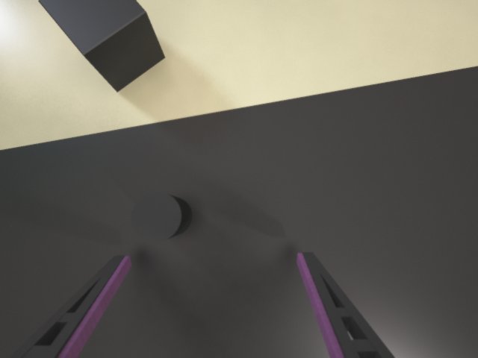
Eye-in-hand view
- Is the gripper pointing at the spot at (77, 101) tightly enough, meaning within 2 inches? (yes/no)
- No
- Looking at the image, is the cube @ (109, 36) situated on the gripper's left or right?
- Left
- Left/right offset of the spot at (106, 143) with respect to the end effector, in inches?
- Left 2 inches
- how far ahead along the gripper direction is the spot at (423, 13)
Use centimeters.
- About 7 centimeters
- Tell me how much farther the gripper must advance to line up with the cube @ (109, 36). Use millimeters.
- About 24 millimeters
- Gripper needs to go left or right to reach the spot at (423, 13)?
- Right
